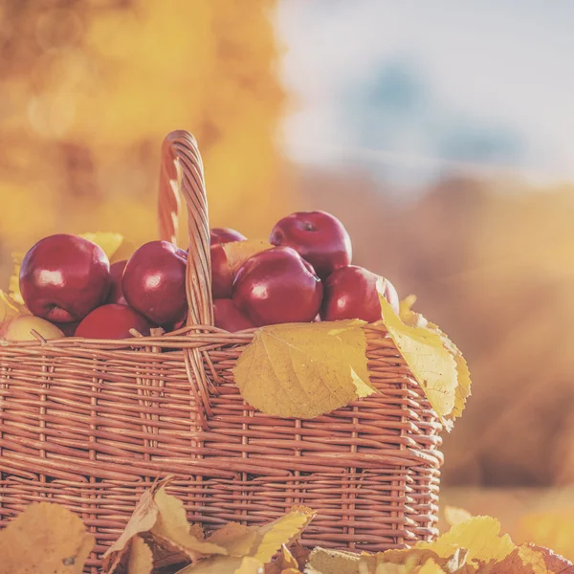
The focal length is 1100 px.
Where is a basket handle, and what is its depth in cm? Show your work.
Position in the image: (198, 253)
Endpoints: (178, 130), (207, 429)
Apparent size = √((207 - 178)² + (429 - 130)²) = 300 px
Physical size ≈ 24.6 cm
Distance from the camera = focal length · physical size / apparent size = 1100 · 24.6 / 300 = 90.2 cm
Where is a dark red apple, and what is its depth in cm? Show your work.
Position in the image: (64, 277)
Endpoints: (24, 298), (106, 256)
Apparent size = √((106 - 24)² + (298 - 256)²) = 92 px
Physical size ≈ 8.1 cm
Distance from the camera = focal length · physical size / apparent size = 1100 · 8.1 / 92 = 96.8 cm
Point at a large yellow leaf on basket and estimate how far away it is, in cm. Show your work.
Position in the image: (304, 368)
Endpoints: (235, 380), (365, 358)
Apparent size = √((365 - 235)² + (380 - 358)²) = 132 px
Physical size ≈ 10.3 cm
Distance from the camera = focal length · physical size / apparent size = 1100 · 10.3 / 132 = 85.8 cm
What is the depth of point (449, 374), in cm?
87.3
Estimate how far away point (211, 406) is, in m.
0.888
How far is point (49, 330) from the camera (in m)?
0.966
